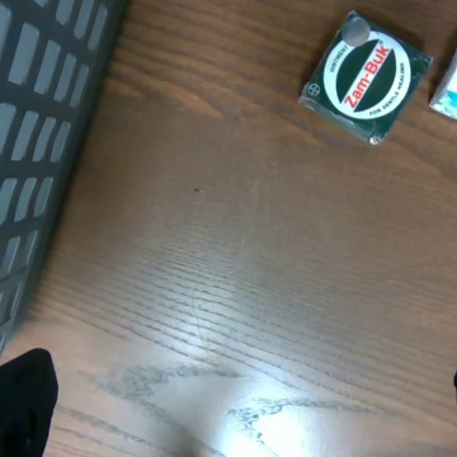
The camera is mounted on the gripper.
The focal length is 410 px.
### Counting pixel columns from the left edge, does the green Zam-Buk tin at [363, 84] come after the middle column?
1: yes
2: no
1

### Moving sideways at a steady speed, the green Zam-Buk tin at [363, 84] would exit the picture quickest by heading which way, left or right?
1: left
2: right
2

